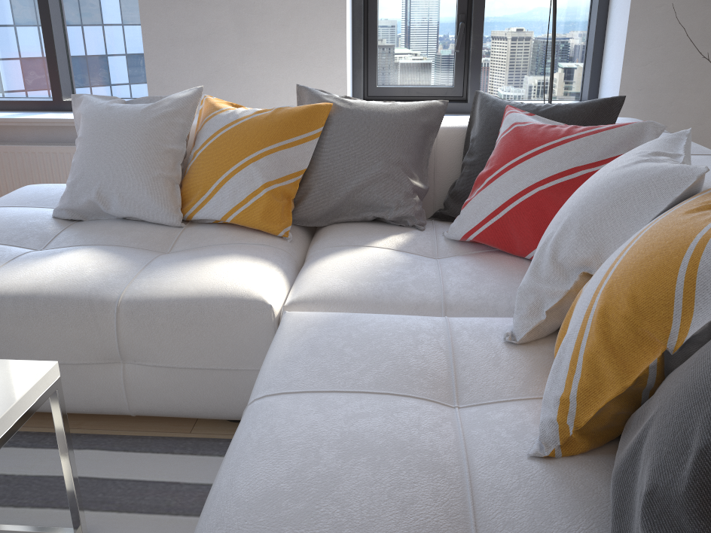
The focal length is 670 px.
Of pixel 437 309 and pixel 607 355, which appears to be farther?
pixel 437 309

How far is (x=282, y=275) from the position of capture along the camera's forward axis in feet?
6.20

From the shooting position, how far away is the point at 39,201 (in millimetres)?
2553

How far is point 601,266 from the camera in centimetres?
119

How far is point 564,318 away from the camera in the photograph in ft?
4.18

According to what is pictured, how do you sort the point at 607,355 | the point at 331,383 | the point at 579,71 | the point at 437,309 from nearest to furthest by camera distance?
the point at 607,355, the point at 331,383, the point at 437,309, the point at 579,71

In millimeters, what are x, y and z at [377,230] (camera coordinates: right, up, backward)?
(72, 116, -2156)

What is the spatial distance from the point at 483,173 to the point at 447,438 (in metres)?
1.08

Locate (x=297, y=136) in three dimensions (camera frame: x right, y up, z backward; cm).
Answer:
(-19, 43, -222)

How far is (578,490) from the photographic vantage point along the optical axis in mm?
975

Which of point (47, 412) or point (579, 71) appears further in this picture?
point (579, 71)

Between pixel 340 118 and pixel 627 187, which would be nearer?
pixel 627 187

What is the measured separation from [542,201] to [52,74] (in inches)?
118

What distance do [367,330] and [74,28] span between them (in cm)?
311

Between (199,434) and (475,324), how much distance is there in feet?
2.81

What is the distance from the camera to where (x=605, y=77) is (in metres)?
3.40

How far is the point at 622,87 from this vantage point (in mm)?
3171

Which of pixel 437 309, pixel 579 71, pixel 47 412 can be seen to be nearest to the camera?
pixel 437 309

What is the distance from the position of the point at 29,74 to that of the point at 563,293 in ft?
11.7

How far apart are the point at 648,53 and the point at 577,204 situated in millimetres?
2108

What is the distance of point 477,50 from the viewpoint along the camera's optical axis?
137 inches

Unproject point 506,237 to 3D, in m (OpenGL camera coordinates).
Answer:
(0.44, 0.08, -1.93)

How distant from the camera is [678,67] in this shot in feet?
10.2
